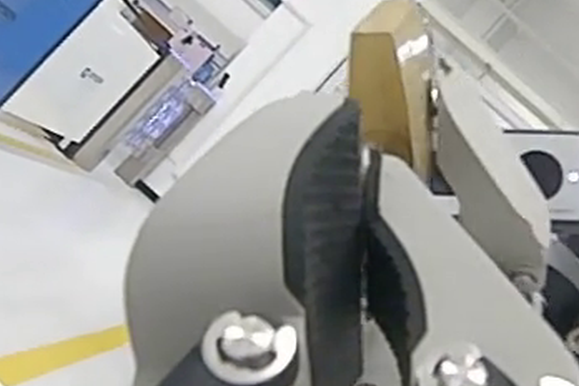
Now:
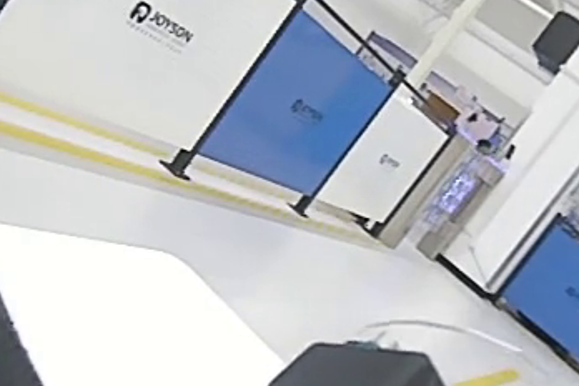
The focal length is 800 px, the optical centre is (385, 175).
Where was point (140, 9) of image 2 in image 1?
out of view
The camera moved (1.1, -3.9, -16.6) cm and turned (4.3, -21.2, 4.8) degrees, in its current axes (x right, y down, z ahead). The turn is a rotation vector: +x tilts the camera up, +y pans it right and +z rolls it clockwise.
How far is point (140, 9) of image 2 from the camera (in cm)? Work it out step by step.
In image 1: out of view, so can't triangulate
Estimated depth: about 323.7 cm
